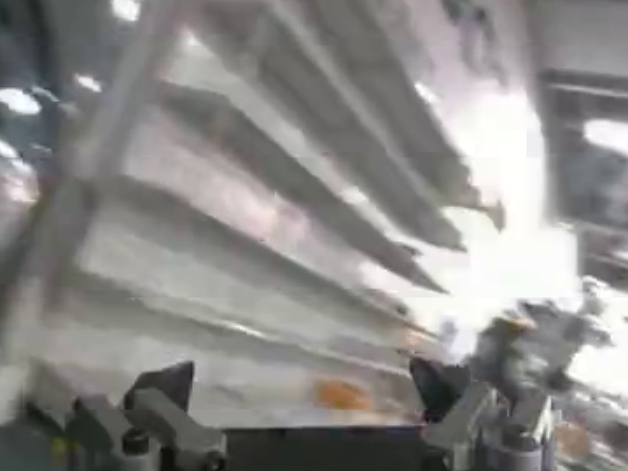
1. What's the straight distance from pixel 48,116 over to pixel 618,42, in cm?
549.3 centimetres
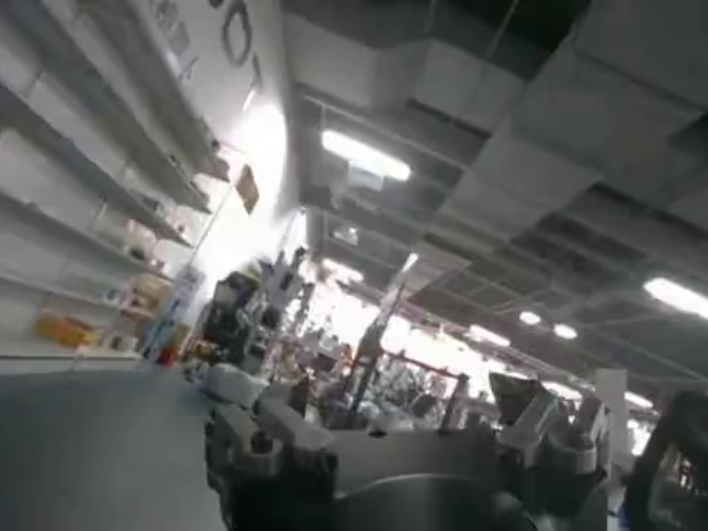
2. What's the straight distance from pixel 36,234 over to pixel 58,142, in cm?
73.5 centimetres
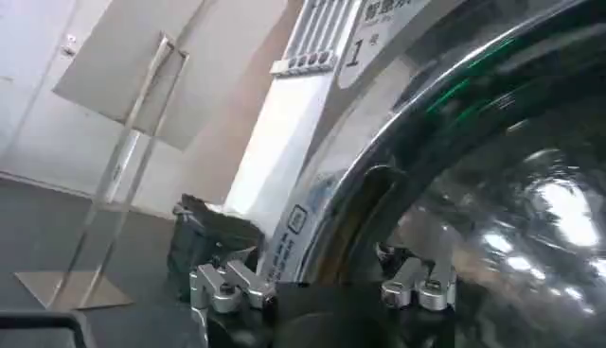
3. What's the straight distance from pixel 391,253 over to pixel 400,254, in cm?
0.4 centimetres
